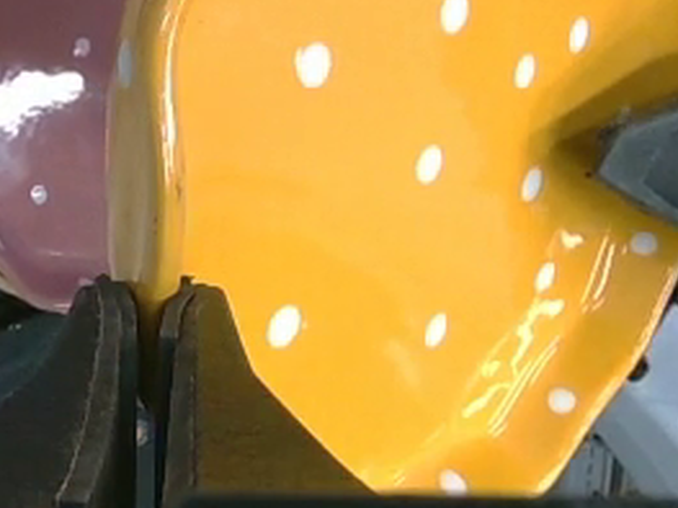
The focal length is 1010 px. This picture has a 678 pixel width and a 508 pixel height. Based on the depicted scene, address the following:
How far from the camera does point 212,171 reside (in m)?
0.163

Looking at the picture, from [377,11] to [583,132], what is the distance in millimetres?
83

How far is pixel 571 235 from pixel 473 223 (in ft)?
0.129

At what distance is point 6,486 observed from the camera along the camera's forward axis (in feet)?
0.245

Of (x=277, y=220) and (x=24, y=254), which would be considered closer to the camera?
(x=277, y=220)

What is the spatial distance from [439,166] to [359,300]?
1.29 inches

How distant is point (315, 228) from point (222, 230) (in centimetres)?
2.5

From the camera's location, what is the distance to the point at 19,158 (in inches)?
12.69

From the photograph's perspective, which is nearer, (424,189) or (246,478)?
(246,478)

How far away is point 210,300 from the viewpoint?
0.132 m

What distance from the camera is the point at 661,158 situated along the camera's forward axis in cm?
23.2

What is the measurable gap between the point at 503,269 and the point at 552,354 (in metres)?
0.035

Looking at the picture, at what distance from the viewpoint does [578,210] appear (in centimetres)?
25.6

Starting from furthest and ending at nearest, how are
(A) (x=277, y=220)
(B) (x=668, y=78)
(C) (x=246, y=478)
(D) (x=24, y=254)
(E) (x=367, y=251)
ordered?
(D) (x=24, y=254), (B) (x=668, y=78), (E) (x=367, y=251), (A) (x=277, y=220), (C) (x=246, y=478)

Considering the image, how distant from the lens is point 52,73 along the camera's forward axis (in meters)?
0.323

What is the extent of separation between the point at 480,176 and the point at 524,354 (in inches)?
2.26

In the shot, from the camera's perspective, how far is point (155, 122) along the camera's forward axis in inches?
4.96

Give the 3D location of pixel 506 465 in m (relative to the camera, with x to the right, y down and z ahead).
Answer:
(0.040, 0.051, 0.257)

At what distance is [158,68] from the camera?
0.408 feet

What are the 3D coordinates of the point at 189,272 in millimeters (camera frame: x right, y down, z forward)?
(-25, 3, 164)

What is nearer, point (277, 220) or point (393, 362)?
point (277, 220)

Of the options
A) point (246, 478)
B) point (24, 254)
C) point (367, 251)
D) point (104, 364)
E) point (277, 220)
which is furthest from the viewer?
point (24, 254)

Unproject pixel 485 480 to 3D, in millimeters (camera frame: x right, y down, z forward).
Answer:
(34, 54, 254)
